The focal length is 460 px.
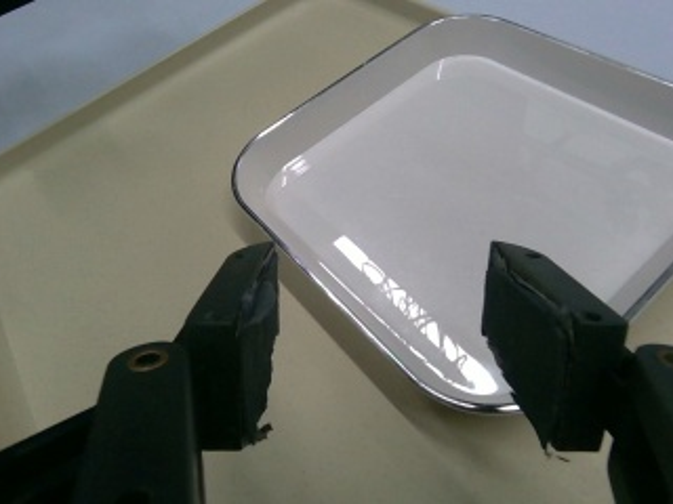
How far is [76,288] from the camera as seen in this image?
200 millimetres

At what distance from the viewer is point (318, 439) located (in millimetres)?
144

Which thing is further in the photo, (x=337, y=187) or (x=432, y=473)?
(x=337, y=187)

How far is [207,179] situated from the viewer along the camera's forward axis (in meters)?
0.222

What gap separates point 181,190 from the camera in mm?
221

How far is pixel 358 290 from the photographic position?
0.171 m

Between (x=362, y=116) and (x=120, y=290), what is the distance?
0.137 metres

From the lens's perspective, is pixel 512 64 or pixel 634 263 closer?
pixel 634 263

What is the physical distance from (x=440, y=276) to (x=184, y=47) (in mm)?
213

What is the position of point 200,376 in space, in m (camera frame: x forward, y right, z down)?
(0.072, -0.021, 0.020)

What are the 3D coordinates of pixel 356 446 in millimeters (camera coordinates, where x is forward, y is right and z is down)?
(141, 6, 60)

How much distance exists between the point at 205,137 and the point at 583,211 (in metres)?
0.182

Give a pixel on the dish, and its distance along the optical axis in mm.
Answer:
(518, 179), 183 mm

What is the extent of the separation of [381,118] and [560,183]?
0.087m

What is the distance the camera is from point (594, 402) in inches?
2.72

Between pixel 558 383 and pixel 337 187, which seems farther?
pixel 337 187

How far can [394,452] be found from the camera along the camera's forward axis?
0.138m

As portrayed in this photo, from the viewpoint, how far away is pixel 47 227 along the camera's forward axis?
0.225 m
